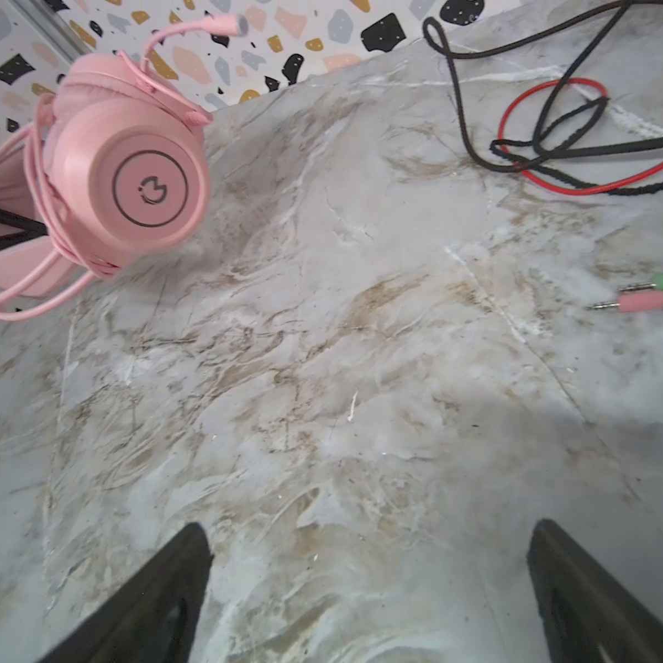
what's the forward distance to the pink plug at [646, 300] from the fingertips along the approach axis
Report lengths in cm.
approximately 10.1 centimeters
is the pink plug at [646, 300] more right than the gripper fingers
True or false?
true
